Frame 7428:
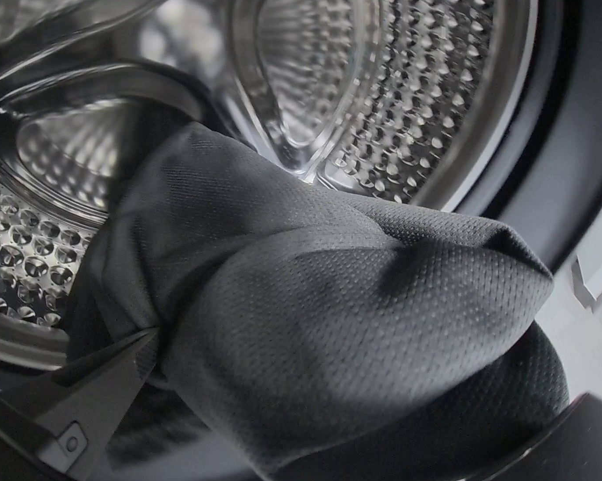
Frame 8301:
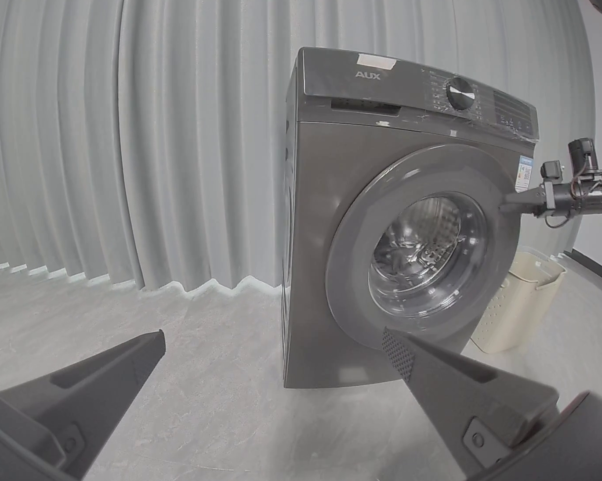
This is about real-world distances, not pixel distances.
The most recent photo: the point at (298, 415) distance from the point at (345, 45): 50.1 inches
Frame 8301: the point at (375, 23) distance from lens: 25.1 inches
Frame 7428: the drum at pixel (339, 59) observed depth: 11.3 inches
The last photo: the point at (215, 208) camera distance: 35.2 inches
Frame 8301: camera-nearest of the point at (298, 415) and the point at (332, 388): the point at (298, 415)
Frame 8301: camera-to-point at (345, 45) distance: 27.9 inches
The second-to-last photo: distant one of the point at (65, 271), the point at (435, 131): the point at (435, 131)
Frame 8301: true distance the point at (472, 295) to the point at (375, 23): 38.9 inches
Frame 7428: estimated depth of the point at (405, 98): 9.6 inches
